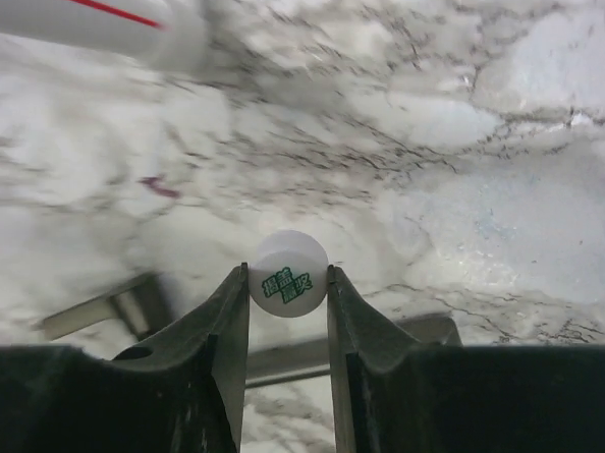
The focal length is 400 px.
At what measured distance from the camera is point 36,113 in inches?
9.82

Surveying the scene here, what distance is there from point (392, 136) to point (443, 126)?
2.6 centimetres

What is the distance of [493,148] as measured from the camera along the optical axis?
20.1 cm

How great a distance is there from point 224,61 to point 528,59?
0.154 metres

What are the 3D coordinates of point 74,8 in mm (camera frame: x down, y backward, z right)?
(-67, -123, -70)

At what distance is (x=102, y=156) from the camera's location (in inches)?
9.77

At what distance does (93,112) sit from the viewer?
0.241 meters

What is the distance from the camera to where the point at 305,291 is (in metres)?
0.144

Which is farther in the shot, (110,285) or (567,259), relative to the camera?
(110,285)

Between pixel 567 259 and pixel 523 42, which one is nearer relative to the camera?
pixel 523 42

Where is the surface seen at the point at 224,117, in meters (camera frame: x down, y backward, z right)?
(-0.062, -0.225, -0.044)

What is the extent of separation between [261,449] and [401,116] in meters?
0.249

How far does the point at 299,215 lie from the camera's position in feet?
0.763

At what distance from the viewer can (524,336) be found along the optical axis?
0.738ft

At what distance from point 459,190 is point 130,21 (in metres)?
0.170

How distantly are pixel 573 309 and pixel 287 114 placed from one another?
0.190 metres

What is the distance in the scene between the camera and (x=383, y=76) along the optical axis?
202 mm

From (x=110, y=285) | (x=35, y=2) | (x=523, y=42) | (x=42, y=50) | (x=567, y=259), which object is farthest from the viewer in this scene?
(x=110, y=285)

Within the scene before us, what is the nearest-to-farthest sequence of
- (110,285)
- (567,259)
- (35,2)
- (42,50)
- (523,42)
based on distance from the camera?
(35,2), (523,42), (567,259), (42,50), (110,285)

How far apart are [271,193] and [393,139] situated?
0.075 meters

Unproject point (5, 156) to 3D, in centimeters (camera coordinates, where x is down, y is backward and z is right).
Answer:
(-4.6, -26.3, -19.6)

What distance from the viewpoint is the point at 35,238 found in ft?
0.910

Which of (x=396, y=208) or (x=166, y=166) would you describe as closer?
(x=396, y=208)
